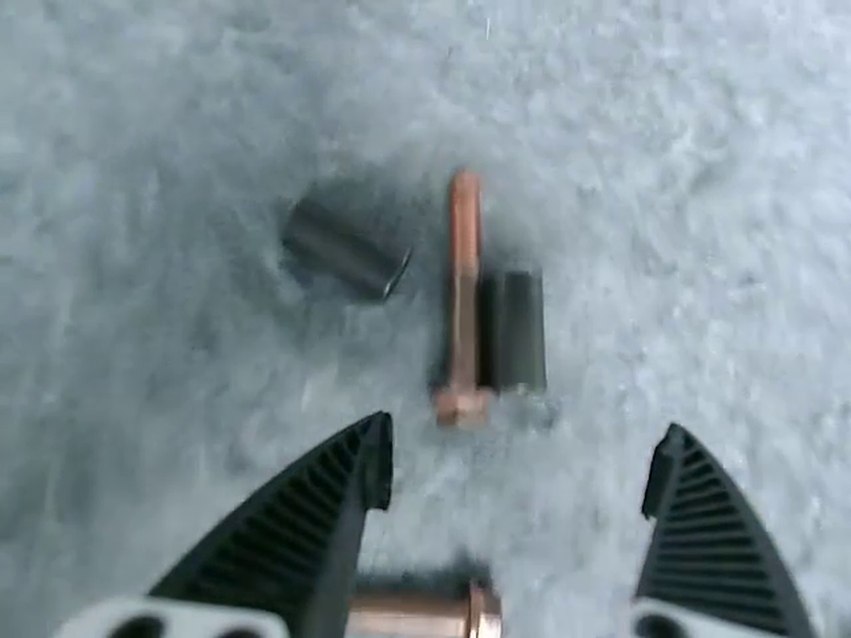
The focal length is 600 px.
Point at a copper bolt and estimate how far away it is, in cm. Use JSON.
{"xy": [459, 402], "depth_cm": 16.8}
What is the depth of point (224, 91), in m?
0.18
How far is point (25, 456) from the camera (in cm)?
16.0
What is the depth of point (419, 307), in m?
0.18
